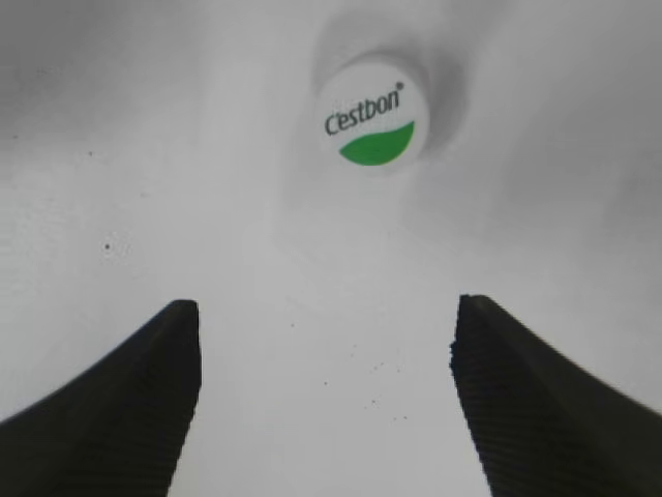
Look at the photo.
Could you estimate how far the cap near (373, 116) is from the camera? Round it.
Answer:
13 centimetres
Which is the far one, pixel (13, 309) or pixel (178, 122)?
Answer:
Pixel (13, 309)
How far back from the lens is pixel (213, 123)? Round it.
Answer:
15 centimetres
